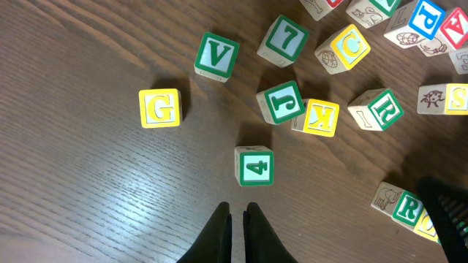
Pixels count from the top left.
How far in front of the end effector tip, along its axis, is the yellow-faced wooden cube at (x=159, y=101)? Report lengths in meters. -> 0.109
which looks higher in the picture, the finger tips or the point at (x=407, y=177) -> the point at (x=407, y=177)
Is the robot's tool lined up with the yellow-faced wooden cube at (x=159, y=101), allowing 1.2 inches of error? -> no
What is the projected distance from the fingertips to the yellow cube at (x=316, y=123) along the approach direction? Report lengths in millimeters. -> 121
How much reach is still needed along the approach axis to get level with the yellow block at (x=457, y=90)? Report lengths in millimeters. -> 152
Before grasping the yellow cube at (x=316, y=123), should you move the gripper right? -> yes
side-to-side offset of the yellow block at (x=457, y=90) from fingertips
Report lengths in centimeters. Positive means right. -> 21.5
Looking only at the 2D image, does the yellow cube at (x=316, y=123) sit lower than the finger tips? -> no
